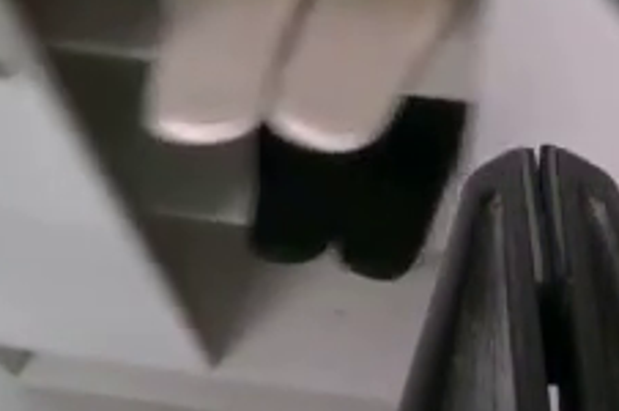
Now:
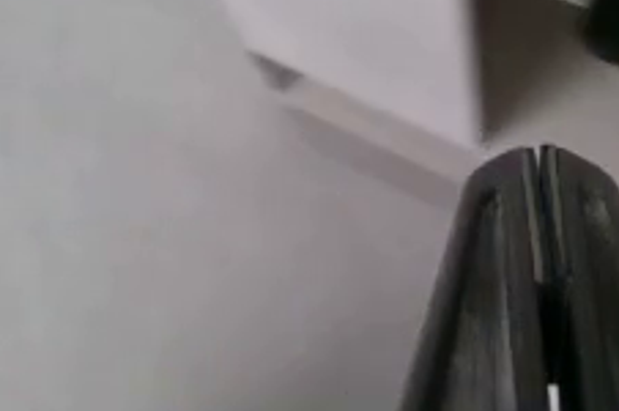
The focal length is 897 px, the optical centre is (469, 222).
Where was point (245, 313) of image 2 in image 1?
out of view
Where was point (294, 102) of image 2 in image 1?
[34, 381]
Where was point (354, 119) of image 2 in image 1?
[98, 379]
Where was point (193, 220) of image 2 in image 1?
out of view
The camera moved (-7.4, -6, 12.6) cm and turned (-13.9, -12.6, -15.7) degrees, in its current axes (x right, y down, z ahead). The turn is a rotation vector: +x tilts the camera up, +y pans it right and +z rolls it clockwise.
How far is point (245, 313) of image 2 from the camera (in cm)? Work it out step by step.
Same point in image 1: out of view, so can't triangulate
Depth by eye ≈ 108.8 cm
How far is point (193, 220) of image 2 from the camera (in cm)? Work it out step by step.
Same point in image 1: out of view, so can't triangulate
Depth by eye ≈ 111.3 cm
